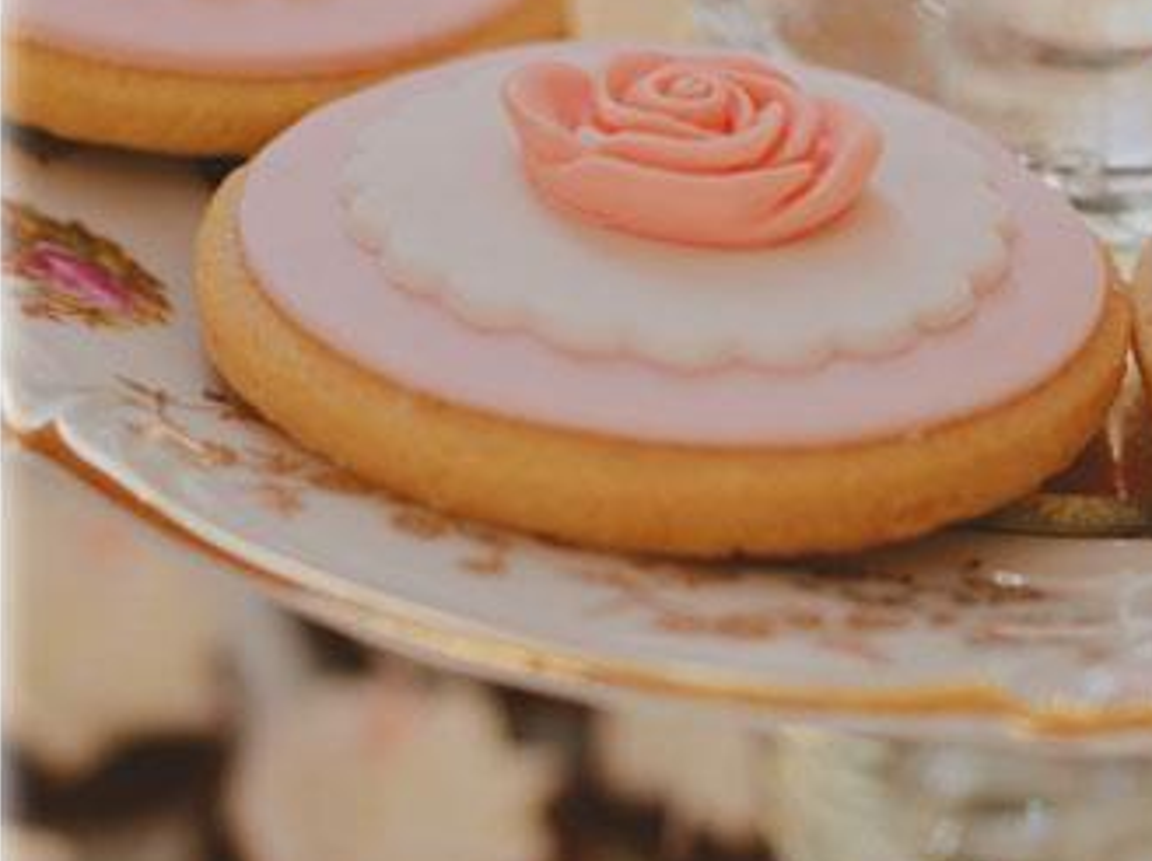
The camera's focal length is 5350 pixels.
**Give me a length estimate for the round sugar cookie located at (660, 299). (in cm) Format: JSON**
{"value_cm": 7.0}

**how far away is the round sugar cookie located at (660, 299) from the camera in this shot
(in cm) Format: JSON**
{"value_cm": 40.2}

**What's the spatial distance between the round sugar cookie located at (660, 299) and the pale pink icing located at (656, 390) (cm)? Format: JSON**
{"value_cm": 0.9}

**What length does the pale pink icing located at (656, 390) have (cm)? Format: JSON**
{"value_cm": 6.2}

